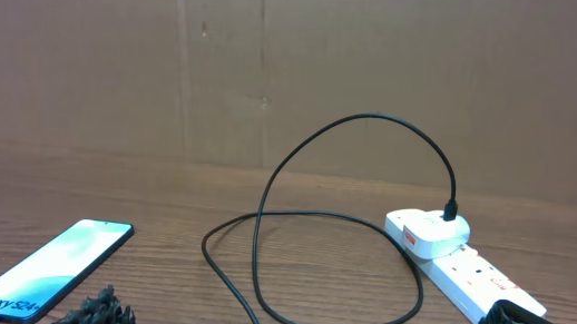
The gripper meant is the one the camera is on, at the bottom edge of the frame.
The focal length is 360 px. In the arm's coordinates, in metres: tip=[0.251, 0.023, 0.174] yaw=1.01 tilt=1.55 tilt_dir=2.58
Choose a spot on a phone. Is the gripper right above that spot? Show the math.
Phone: at (51, 268)
Spot straight below the gripper: below the picture
Error right in the picture ≈ -0.263 m
Error up in the picture ≈ 0.222 m
Picture right, in the arm's axes = (cos(yaw), sin(yaw)) = (cos(1.01), sin(1.01)) = (0.532, 0.847)
Picture up, in the arm's axes = (-sin(yaw), cos(yaw)) = (-0.847, 0.532)
Move = error right × picture right + error up × picture up = -0.263 × (0.532, 0.847) + 0.222 × (-0.847, 0.532) = (-0.328, -0.105) m
New position = tip + move = (0.251, 0.023) + (-0.328, -0.105) = (-0.077, -0.082) m
Length of the move = √((-0.328)² + (-0.105)²) = 0.344 m
Lined up (within 0.02 m)? 0.344 ≥ 0.02, so no
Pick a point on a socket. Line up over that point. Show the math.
Socket: at (458, 259)
Spot straight below the gripper: below the picture
Error right in the picture ≈ 0.160 m
Error up in the picture ≈ 0.240 m
Picture right, in the arm's axes = (cos(yaw), sin(yaw)) = (cos(1.01), sin(1.01)) = (0.532, 0.847)
Picture up, in the arm's axes = (-sin(yaw), cos(yaw)) = (-0.847, 0.532)
Move = error right × picture right + error up × picture up = 0.160 × (0.532, 0.847) + 0.240 × (-0.847, 0.532) = (-0.118, 0.263) m
New position = tip + move = (0.251, 0.023) + (-0.118, 0.263) = (0.133, 0.286) m
Length of the move = √((-0.118)² + 0.263²) = 0.288 m
Lined up before the move (within 0.02 m)? 0.288 ≥ 0.02, so no
